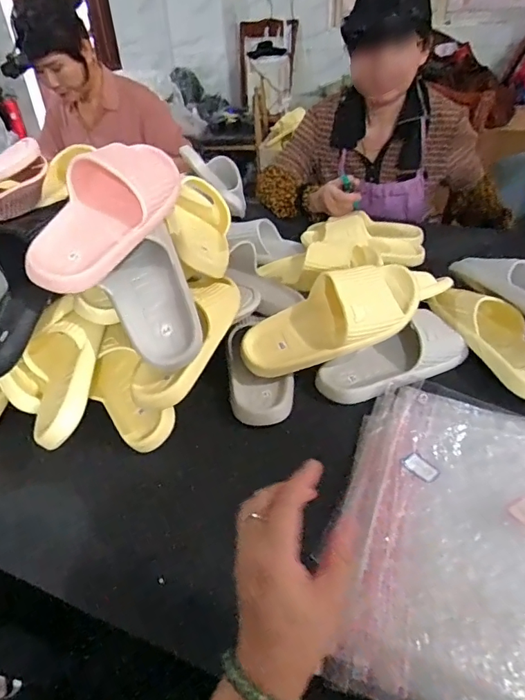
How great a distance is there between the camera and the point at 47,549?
497mm

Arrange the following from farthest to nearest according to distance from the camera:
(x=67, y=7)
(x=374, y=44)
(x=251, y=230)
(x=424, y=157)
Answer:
1. (x=67, y=7)
2. (x=424, y=157)
3. (x=374, y=44)
4. (x=251, y=230)

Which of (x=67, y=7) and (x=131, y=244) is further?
(x=67, y=7)

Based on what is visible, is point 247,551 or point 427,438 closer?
point 247,551

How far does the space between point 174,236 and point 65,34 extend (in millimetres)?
1061

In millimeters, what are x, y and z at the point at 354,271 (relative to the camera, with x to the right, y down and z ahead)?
(127, -108, 650)

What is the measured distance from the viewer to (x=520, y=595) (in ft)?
1.392

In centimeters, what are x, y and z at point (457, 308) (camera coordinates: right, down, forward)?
(29.0, -6.1, 70.3)

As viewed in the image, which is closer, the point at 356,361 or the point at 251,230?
the point at 356,361

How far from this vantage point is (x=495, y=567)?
1.457 feet

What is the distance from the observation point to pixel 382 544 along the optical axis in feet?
1.509

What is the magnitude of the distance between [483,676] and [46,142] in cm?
178.6

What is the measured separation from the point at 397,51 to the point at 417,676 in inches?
43.59

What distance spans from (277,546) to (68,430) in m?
0.334

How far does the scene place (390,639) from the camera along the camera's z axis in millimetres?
392

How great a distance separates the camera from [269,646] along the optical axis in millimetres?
298

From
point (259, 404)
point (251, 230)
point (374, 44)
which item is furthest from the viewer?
point (374, 44)

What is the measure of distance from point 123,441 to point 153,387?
8.9 centimetres

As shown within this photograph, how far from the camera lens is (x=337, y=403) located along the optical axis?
63.1 cm

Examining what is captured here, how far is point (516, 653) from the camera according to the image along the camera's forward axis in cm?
38.6

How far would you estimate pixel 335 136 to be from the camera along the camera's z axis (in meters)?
1.203

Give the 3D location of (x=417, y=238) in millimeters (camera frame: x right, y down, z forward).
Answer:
(320, -230, 974)

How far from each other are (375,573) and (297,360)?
290mm
